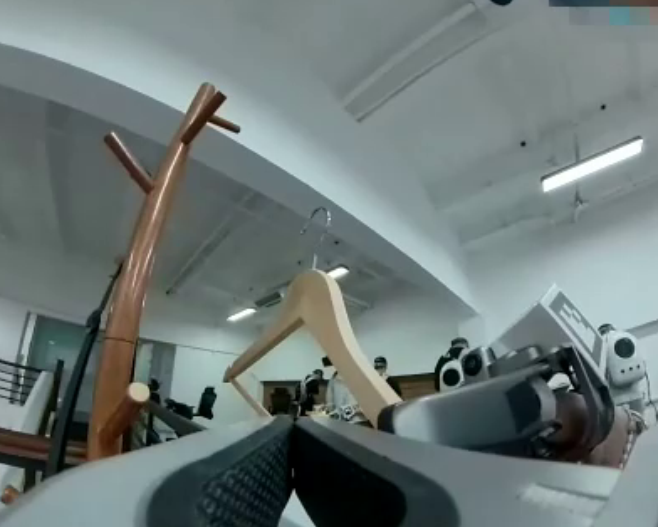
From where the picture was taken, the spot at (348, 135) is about 1.98 metres away.
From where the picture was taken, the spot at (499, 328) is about 3.05 metres away.
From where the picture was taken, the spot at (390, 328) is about 4.15 metres away.
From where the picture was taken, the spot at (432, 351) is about 3.54 metres away.
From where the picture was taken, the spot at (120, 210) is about 2.66 metres away.
